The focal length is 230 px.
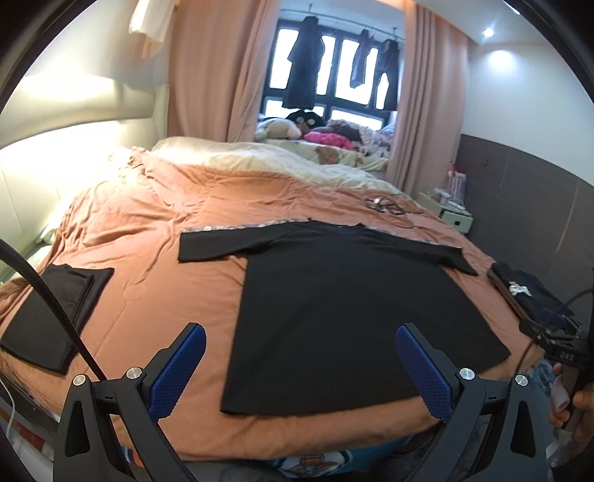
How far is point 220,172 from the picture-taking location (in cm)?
98.1

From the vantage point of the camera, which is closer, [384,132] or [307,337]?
[307,337]

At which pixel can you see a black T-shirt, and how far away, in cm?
(334, 297), 44.0 cm

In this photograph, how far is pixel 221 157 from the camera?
102.8cm

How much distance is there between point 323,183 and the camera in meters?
1.156

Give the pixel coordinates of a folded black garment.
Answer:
(48, 312)

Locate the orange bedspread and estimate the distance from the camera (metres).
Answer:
(167, 223), 0.641 metres

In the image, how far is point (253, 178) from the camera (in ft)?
3.283

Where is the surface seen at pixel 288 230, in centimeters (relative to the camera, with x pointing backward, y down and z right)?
(-68.4, -7.4, -2.6)

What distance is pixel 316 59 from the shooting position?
147.5 cm

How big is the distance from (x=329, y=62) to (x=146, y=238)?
2.361 meters

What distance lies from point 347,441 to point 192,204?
33.62 inches

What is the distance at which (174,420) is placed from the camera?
0.196m

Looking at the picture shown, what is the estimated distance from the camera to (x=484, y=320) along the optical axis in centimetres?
39.9

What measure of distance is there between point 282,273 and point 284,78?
216.3 cm

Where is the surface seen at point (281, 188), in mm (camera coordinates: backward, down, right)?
(-1005, -299, -70)

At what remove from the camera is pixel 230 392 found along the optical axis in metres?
0.248

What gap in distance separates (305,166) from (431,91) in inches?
51.01

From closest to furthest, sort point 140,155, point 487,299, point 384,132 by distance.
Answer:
1. point 487,299
2. point 140,155
3. point 384,132

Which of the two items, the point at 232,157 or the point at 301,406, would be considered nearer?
the point at 301,406
